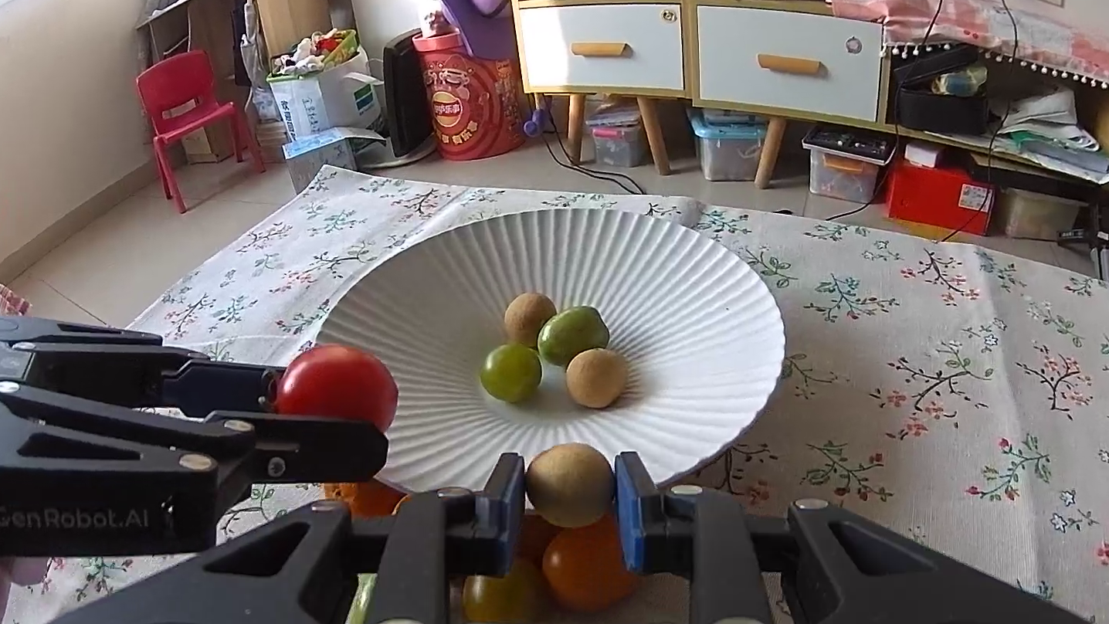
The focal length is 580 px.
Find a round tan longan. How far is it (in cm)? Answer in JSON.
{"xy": [569, 483], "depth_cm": 13.2}
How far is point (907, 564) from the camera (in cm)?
6.4
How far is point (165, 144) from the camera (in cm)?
145.8
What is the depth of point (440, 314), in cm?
29.6
